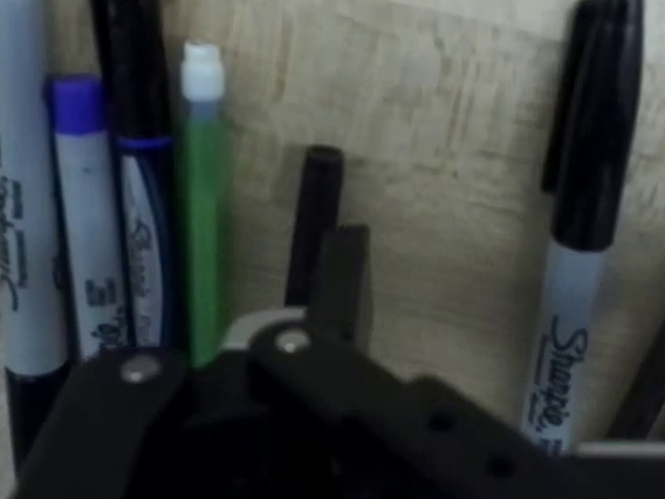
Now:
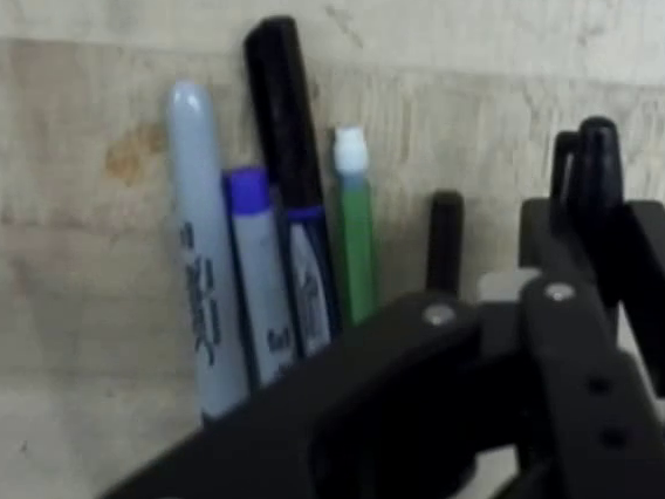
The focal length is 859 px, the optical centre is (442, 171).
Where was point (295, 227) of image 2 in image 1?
[127, 159]
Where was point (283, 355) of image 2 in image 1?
[106, 312]
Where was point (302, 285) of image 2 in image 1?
[133, 231]
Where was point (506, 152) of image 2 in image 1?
[405, 107]
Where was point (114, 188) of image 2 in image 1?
out of view
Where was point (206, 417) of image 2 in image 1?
[11, 377]
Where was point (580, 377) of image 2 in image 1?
on the gripper
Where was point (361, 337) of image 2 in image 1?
on the gripper
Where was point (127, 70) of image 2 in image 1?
out of view
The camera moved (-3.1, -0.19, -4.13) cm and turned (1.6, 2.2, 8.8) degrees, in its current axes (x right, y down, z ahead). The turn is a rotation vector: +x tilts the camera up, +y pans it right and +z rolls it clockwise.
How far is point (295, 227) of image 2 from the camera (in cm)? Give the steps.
Match in image 1: (127, 159)
Lens distortion: small
Without the rotation = (127, 159) rotated by (-1.6, -2.2, -8.8) degrees = (93, 235)
Parallax in x = 93 - 295 = -202 px
Pixels from centre = 93 - 442 = -349 px
Depth = (focal length × move right - pixels from centre × move ahead) / parallax = (859 × (-3.1) - (-349) × (-4.13)) / (-202) = (-2662.9 - 1441.37) / (-202) = -4104.27 / (-202) = 20.3 cm
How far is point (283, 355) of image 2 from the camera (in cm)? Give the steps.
Match in image 1: (106, 312)
Lens distortion: small
Without the rotation = (106, 312) rotated by (-1.6, -2.2, -8.8) degrees = (94, 393)
Parallax in x = 94 - 283 = -189 px
Pixels from centre = 94 - 442 = -348 px
Depth = (focal length × move right - pixels from centre × move ahead) / parallax = (859 × (-3.1) - (-348) × (-4.13)) / (-189) = (-2662.9 - 1437.24) / (-189) = -4100.14 / (-189) = 21.7 cm
